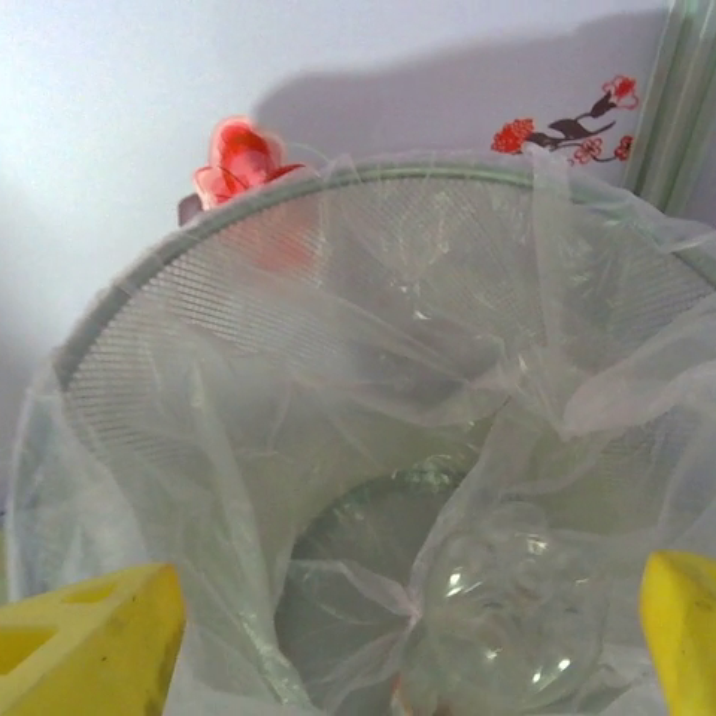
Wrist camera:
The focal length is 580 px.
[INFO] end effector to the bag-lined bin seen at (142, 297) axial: 16 cm
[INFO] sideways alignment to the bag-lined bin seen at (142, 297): Left: 11 cm
